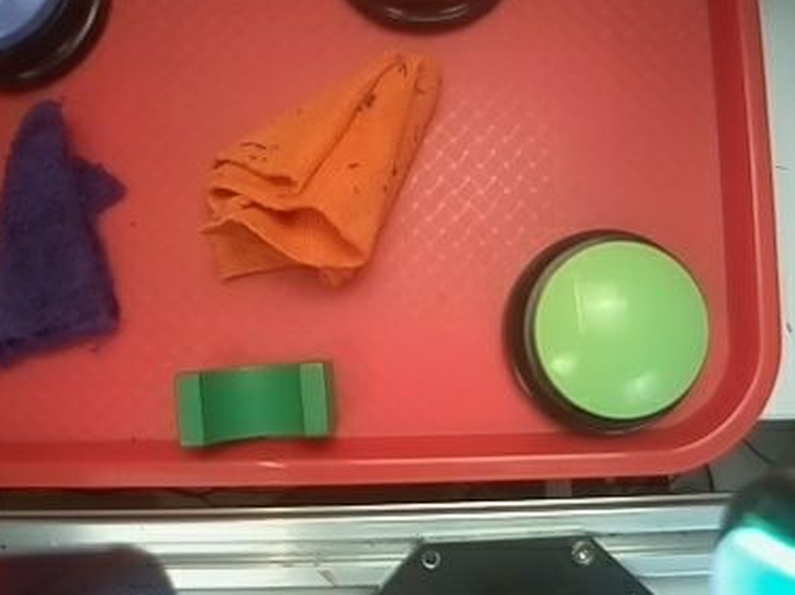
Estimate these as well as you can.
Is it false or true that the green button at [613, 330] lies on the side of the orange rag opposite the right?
false
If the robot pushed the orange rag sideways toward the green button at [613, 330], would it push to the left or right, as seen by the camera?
right
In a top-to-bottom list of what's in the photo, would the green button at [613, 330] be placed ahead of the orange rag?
no
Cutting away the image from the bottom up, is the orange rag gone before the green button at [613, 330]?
no
